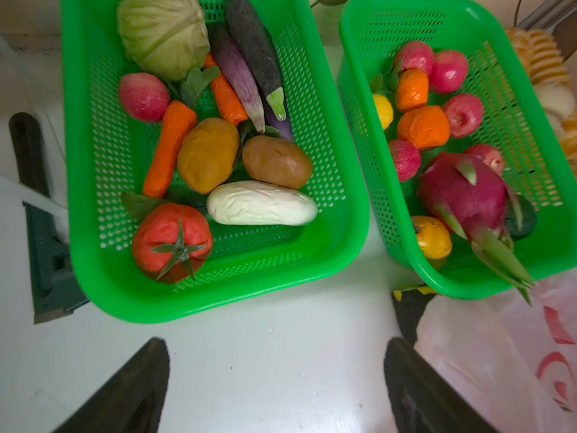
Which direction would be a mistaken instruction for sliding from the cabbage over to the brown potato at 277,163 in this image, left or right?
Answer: left
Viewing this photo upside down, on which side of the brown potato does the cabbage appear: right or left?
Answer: right
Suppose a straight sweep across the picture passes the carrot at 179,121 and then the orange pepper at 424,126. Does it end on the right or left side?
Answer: right
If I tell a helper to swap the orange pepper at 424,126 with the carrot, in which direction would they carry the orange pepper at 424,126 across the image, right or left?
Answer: left
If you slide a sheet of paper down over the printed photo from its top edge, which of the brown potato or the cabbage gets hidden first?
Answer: the cabbage
